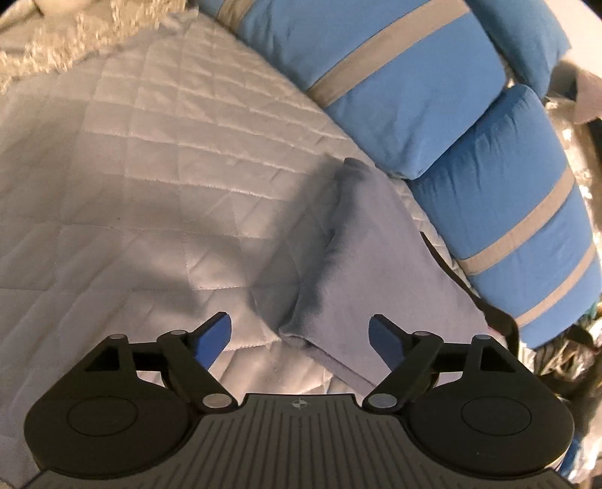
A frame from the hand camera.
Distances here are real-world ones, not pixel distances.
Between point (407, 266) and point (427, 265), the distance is 5.0 cm.
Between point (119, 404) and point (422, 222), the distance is 45.1 cm.
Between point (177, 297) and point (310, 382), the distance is 11.6 cm.
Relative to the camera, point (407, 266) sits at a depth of 26.7 cm.
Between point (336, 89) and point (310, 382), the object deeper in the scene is point (336, 89).
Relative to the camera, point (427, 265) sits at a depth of 29.8 cm.
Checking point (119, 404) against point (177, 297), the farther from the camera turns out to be point (177, 297).
